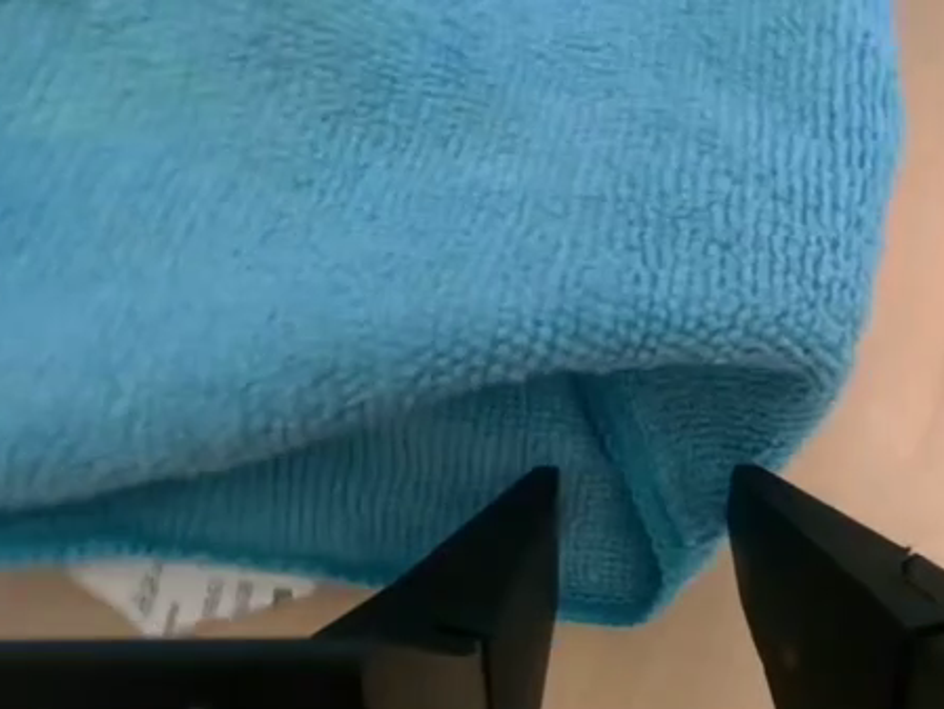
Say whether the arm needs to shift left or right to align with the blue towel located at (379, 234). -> left
